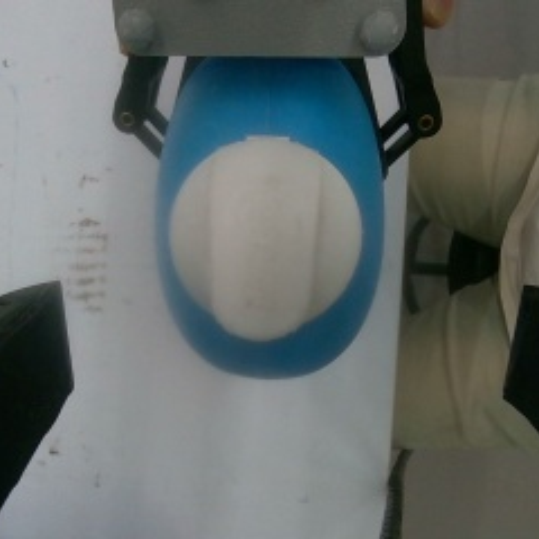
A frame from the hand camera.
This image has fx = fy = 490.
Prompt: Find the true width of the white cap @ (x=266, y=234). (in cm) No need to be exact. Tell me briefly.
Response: For the white cap @ (x=266, y=234), the width is 4 cm.

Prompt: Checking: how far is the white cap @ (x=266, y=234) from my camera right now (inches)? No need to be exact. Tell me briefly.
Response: The distance from the camera to the white cap @ (x=266, y=234) is 4 in.

